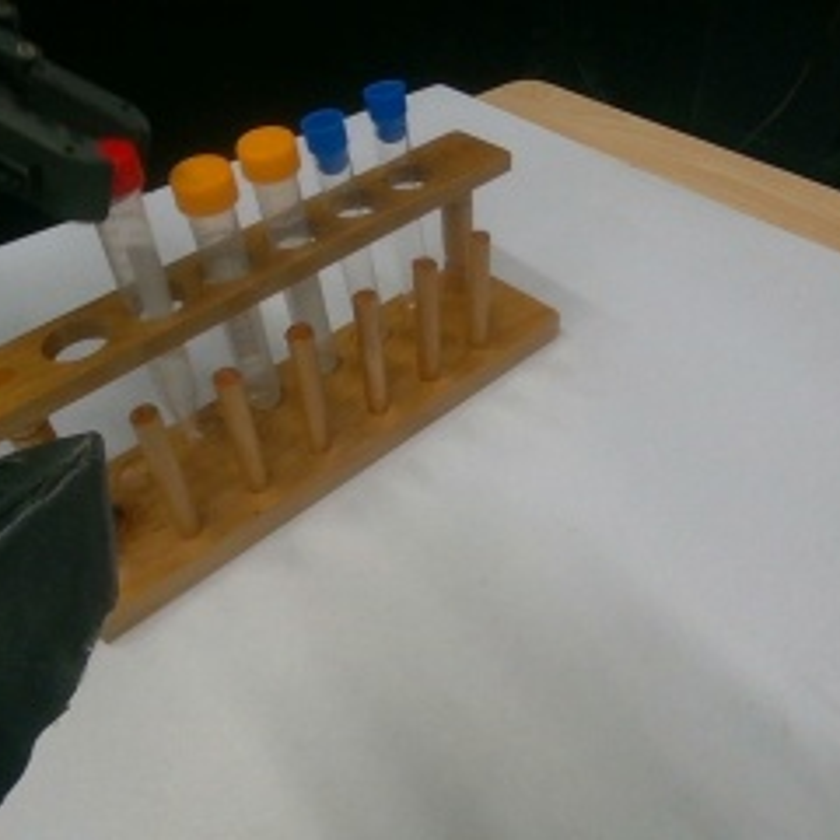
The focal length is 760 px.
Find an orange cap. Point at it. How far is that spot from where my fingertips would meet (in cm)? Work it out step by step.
Where the fingertips would meet: at (465, 463), depth ≈ 11.2 cm
Orange cap: at (201, 180), depth ≈ 24.3 cm
Forward = object depth - fingertip depth = 24.3 - 11.2 = 13.1 cm
Right of the fingertips ≈ -7.4 cm
Down from the fingertips ≈ -8.3 cm
Distance = sqrt(forward^2 + right^2 + down^2) = sqrt(13.1^2 + (-7.4)^2 + (-8.3)^2) = 17.2 cm
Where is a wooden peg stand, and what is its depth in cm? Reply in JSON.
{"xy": [211, 488], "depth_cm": 29.6}
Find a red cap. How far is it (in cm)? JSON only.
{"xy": [120, 152], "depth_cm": 23.1}
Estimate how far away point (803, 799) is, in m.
0.214
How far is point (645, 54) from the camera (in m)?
1.439
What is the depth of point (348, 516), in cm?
30.0
